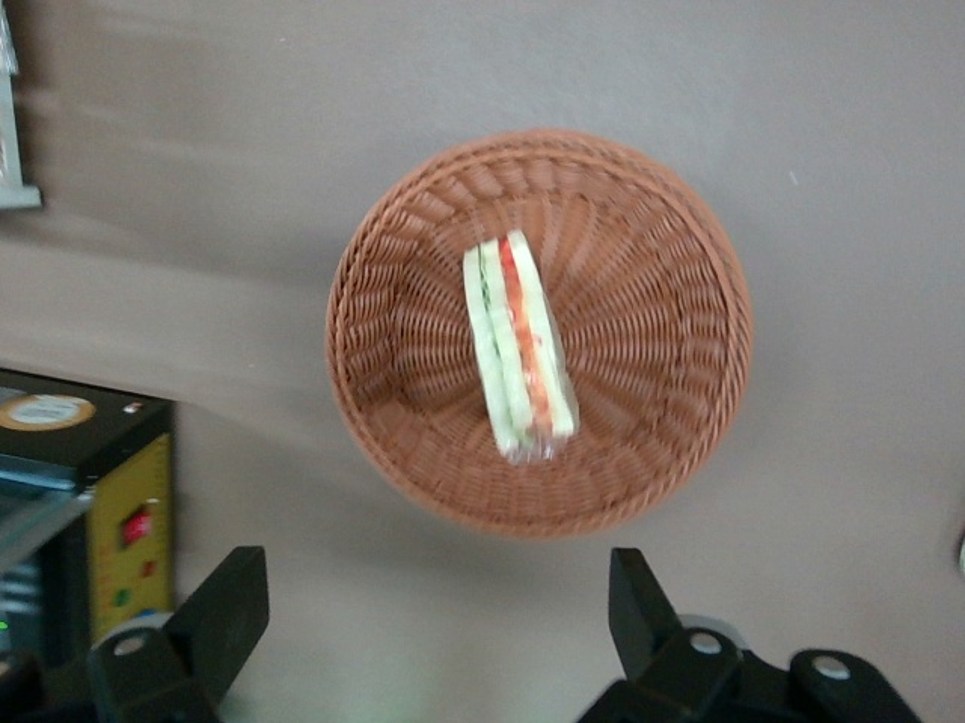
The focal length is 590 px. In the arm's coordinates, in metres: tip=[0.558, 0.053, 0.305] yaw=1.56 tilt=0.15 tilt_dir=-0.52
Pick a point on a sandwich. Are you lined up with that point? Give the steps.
Sandwich: at (517, 347)
Spot straight below the gripper: (489, 353)
Gap right in the picture: about 0.017 m
Gap up in the picture: about 0.004 m
Picture right, in the arm's axes = (cos(yaw), sin(yaw)) = (cos(1.56), sin(1.56)) = (0.011, 1.000)
Picture up, in the arm's axes = (-sin(yaw), cos(yaw)) = (-1.000, 0.011)
Move = gap right * picture right + gap up * picture up = 0.017 * (0.011, 1.000) + 0.004 * (-1.000, 0.011) = (-0.004, 0.017) m
New position = tip + move = (0.558, 0.053) + (-0.004, 0.017) = (0.554, 0.070) m
Distance to move = sqrt((-0.004)^2 + 0.017^2) = 0.017 m
Lined up (within 0.02 m)? 0.017 < 0.02, so yes
